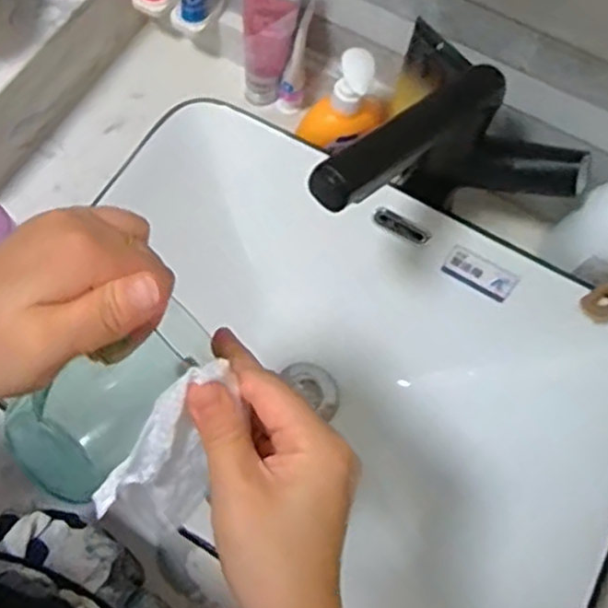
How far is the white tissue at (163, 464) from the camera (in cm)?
31.2
